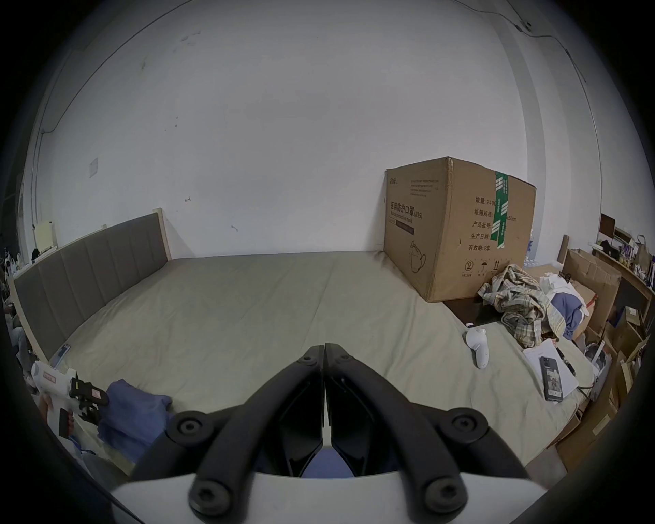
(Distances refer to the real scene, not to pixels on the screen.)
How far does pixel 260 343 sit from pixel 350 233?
0.852 meters

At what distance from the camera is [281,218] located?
3.623 ft

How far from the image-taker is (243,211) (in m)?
1.075

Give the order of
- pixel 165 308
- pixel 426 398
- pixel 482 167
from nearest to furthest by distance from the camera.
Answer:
pixel 426 398, pixel 482 167, pixel 165 308

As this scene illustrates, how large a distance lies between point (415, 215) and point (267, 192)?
798 millimetres

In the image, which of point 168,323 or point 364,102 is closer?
point 168,323

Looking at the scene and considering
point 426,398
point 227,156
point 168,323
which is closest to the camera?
point 426,398

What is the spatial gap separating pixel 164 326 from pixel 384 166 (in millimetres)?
1280

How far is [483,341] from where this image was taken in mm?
380

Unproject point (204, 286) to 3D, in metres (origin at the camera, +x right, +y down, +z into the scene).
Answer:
(-0.546, 0.107, 0.749)

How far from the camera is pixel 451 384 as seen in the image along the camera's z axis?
0.314m

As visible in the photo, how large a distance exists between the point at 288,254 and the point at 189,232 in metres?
0.727

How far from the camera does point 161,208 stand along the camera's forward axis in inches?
39.96

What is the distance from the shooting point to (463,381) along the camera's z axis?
1.029 ft

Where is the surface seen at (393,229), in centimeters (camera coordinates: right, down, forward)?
(35.5, -17.6, 99.3)

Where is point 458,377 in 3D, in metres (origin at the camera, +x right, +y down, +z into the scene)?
(0.300, 0.263, 0.327)

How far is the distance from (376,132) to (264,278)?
3.242 feet

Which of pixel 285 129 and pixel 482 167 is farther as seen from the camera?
pixel 285 129

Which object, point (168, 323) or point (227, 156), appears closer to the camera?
point (168, 323)

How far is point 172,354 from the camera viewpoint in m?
0.380

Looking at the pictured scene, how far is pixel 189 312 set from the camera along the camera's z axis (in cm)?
56.3

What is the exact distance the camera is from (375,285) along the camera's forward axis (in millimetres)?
758

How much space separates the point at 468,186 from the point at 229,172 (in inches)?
46.72
